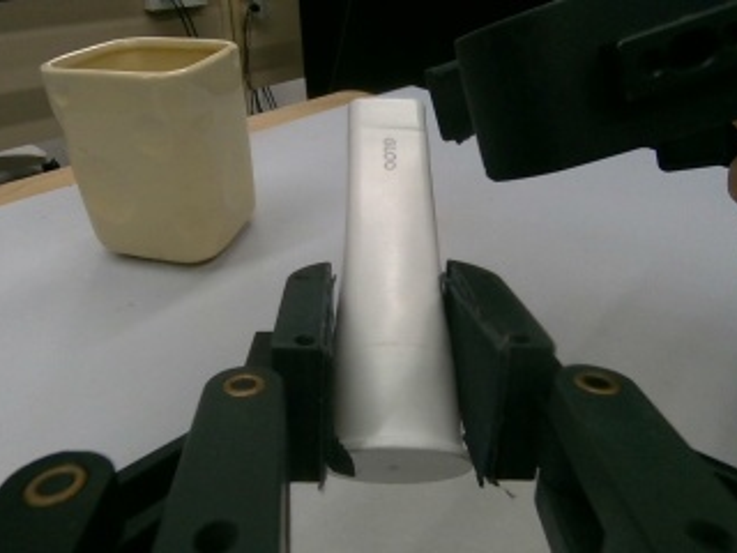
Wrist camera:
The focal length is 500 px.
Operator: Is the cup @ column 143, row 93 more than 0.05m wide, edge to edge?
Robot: yes
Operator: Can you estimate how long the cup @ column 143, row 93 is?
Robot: 0.133m
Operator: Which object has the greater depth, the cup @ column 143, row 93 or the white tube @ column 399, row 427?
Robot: the cup
